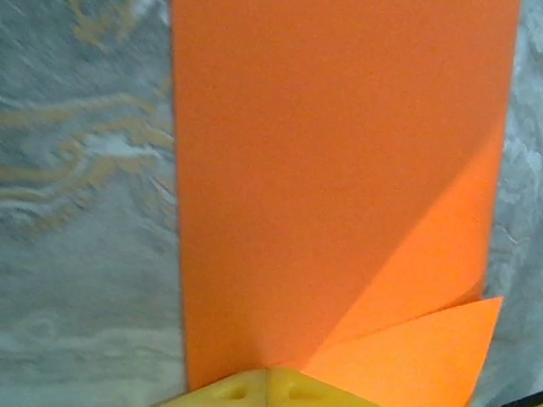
Estimate the camera's range to the surface at [384, 284]. (Unit: inches) Round it. Return JSON.
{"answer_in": 5}
How far do you reckon the surface at [512, 159] is from the surface at [105, 28]? (Unit: inches) Round it. Return JSON.
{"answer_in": 5}
The surface at [499, 295] nearer to the lens than the surface at [105, 28]? Return JSON.
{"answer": false}
Out of the surface at [193, 296] and the surface at [353, 354], which one is the farther away? Return JSON.
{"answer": "surface at [353, 354]"}
I want to know how far the surface at [512, 159] is from the camera. (Unit: inches) Round it. Return JSON.
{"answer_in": 6}
What's the distance between the surface at [353, 354] and the surface at [499, 295]? (Unit: inches) Round it. Return JSON.
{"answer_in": 3}
